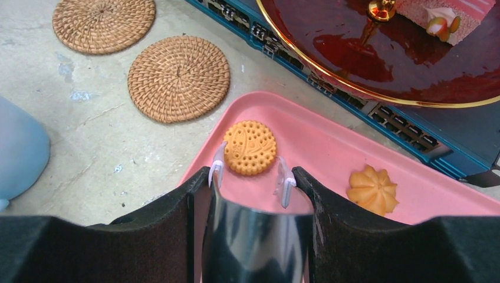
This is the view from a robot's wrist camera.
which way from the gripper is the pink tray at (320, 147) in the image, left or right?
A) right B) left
A
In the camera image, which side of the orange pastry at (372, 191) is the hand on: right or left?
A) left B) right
A
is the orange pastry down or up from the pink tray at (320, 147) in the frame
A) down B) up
A
